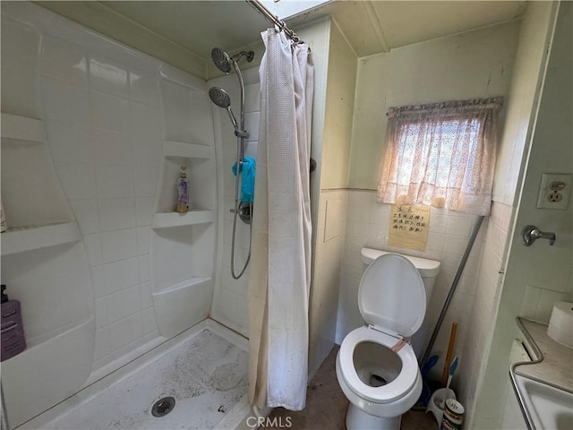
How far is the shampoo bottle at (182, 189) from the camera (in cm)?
153.7
